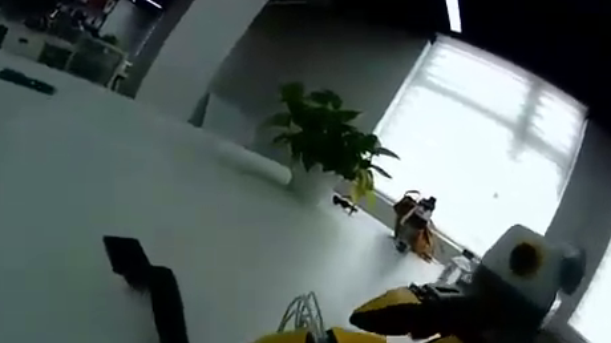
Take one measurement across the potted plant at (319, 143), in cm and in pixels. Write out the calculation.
Physical size: about 43.6 cm
Opposite edges: (280, 97), (364, 196)
Size in pixels = sqrt((364 - 280)^2 + (196 - 97)^2) = 130 px
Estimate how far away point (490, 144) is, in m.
1.946
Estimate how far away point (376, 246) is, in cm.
84.3
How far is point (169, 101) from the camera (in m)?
2.338
